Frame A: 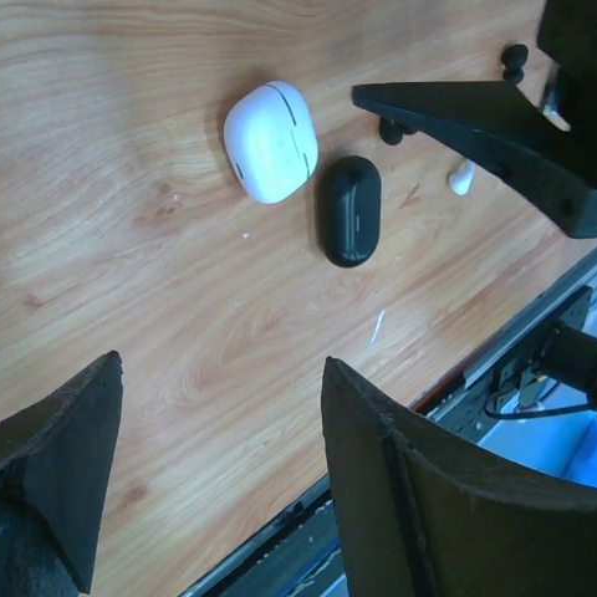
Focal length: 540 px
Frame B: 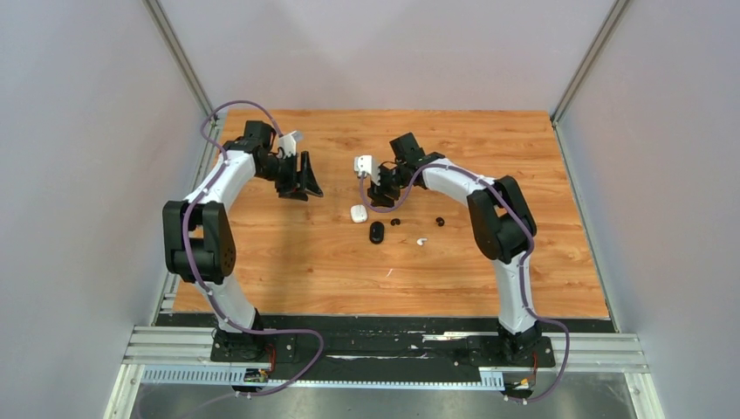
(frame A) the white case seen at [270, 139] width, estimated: 0.044 m
